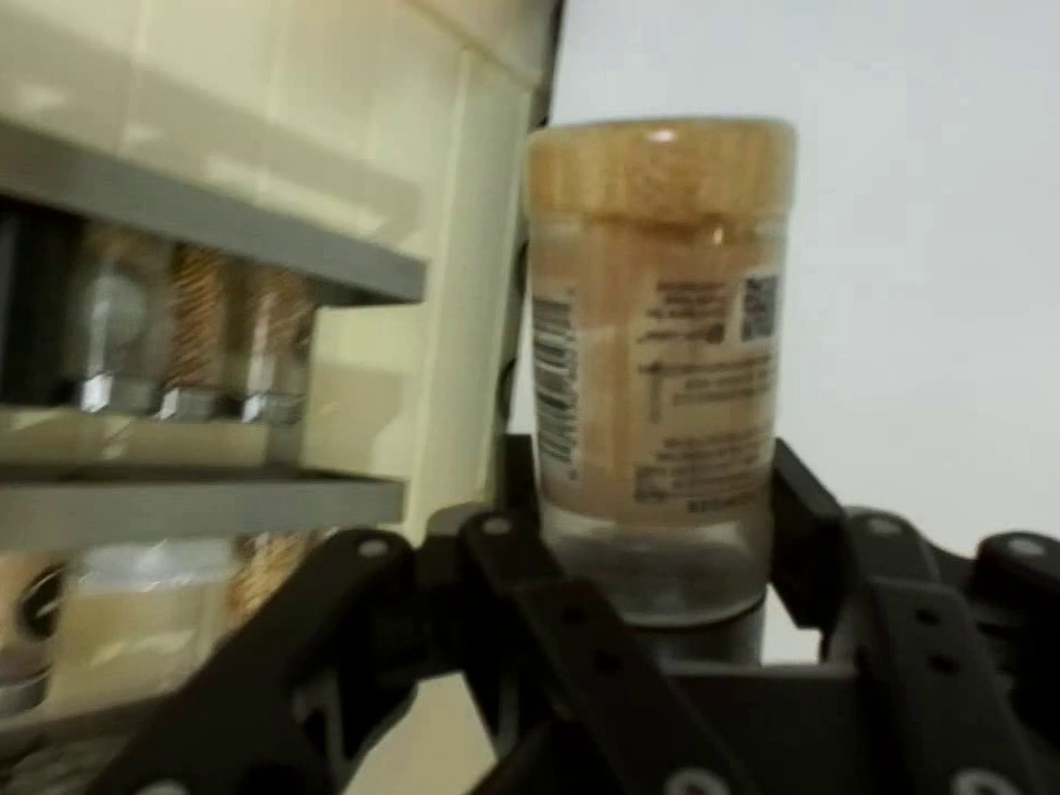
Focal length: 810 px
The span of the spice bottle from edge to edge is 40 millimetres.
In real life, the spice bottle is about 81 millimetres long.
